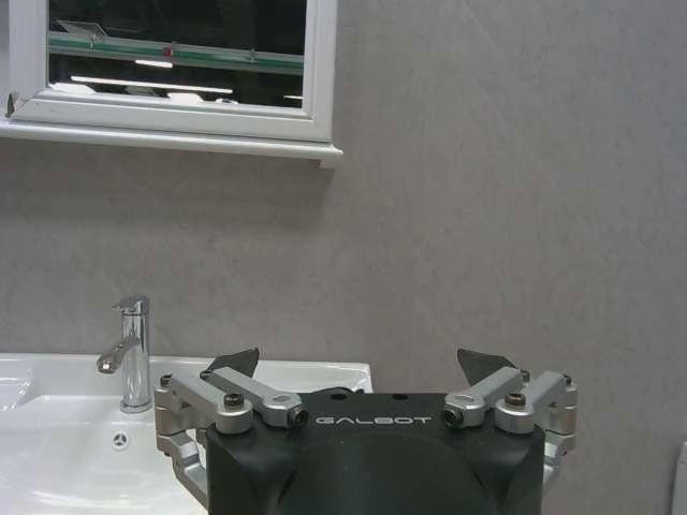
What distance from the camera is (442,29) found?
2.537 feet

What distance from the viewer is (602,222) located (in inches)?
32.98

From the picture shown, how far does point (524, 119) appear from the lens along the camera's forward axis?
803 millimetres

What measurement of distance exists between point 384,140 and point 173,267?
1.483 feet

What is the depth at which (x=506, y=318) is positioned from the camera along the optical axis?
0.832 m

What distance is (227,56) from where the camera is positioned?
26.43 inches

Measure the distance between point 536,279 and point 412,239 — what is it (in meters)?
0.267

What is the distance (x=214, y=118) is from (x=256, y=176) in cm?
14.4

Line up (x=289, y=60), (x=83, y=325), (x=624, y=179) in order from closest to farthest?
1. (x=289, y=60)
2. (x=83, y=325)
3. (x=624, y=179)

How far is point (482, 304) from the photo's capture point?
824mm

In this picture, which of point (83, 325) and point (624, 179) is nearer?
point (83, 325)

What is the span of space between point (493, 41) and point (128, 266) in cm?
79.4

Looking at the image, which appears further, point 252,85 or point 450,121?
point 450,121

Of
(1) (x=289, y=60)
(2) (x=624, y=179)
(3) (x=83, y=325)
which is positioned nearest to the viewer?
(1) (x=289, y=60)

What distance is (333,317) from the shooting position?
794 mm

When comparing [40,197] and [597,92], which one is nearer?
[40,197]

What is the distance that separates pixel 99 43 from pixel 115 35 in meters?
0.027

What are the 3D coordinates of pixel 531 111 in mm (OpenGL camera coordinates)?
(374, 289, -803)

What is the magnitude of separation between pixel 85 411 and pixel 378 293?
537mm

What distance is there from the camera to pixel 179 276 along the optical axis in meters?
0.758

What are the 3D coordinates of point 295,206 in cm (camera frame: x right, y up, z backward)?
(-7.8, 9.9, -77.0)

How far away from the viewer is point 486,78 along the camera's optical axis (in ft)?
2.588

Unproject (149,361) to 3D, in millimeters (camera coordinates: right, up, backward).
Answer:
(-335, -179, -742)
